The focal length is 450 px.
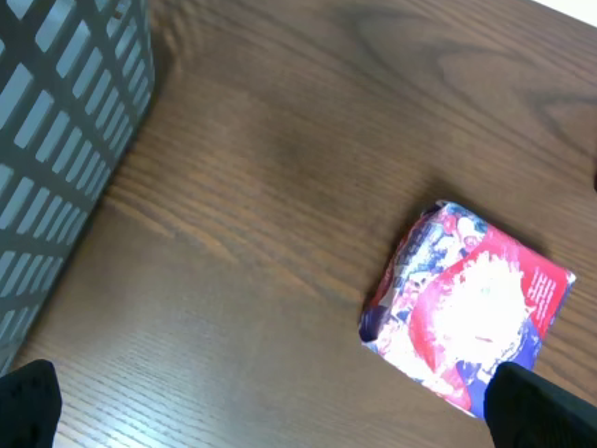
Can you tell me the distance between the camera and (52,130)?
20.8 centimetres

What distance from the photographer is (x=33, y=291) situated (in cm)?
28.1

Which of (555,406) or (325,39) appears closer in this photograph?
(555,406)

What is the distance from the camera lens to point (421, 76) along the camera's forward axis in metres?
0.430

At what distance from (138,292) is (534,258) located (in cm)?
31.6

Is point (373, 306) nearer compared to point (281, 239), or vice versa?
point (373, 306)

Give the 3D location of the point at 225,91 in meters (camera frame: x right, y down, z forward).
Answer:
(-0.067, -0.121, 0.402)

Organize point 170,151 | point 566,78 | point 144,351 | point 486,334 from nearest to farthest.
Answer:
point 486,334 → point 144,351 → point 170,151 → point 566,78

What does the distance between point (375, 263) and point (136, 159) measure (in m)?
0.228

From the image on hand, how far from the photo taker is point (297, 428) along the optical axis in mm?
360

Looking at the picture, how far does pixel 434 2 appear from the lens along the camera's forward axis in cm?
44.6

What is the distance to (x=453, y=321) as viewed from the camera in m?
0.328

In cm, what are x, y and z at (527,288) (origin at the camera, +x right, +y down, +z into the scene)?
(17.1, 4.8, 34.2)

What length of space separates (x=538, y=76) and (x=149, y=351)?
1.452 feet

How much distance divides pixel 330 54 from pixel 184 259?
234 mm

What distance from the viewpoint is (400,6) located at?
440 millimetres

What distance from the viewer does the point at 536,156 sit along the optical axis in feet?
1.413

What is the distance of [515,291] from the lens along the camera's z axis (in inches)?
13.31

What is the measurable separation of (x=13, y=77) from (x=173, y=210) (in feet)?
0.720

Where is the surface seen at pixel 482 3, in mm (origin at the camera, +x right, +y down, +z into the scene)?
(182, -219, 453)

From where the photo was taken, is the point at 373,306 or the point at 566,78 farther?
the point at 566,78

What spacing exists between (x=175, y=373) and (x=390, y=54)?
1.141 feet

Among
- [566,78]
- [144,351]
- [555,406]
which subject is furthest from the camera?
[566,78]
